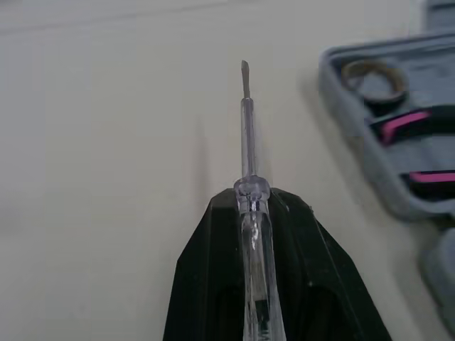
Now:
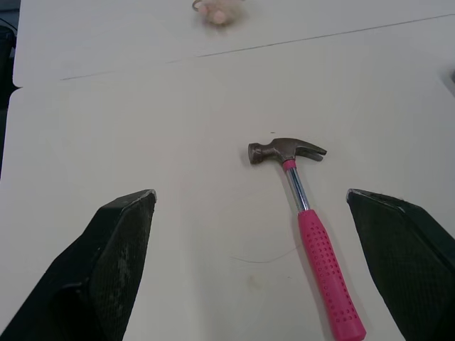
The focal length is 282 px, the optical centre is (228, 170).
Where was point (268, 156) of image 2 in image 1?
out of view
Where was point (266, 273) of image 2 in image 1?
out of view
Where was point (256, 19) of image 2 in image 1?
out of view
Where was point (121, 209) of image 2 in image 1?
on the gripper
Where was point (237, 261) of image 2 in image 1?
out of view
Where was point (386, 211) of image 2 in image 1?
on the gripper
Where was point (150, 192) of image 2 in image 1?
on the gripper
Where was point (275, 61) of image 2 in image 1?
[45, 52]
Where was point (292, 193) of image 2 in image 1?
out of view
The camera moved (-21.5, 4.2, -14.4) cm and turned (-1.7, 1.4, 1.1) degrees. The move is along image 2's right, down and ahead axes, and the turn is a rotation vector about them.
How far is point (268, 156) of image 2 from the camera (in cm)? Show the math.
Match in image 1: out of view, so can't triangulate
Depth ≈ 27.8 cm
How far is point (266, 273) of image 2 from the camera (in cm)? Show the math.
Match in image 1: out of view, so can't triangulate
Depth ≈ 23.6 cm
